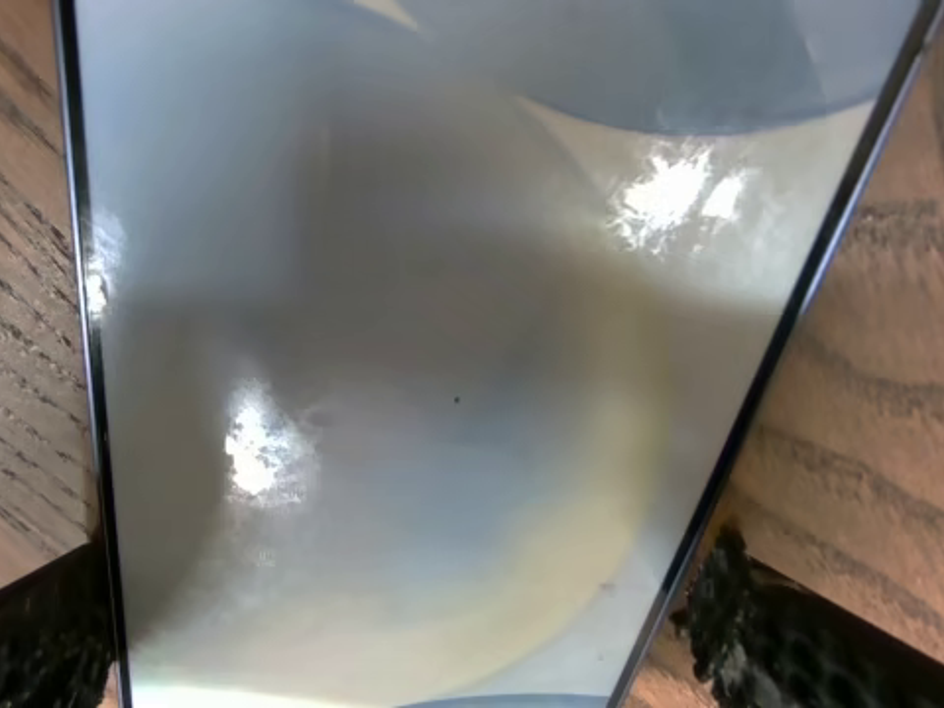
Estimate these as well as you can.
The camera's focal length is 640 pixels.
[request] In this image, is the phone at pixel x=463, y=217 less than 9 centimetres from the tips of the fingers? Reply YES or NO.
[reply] YES
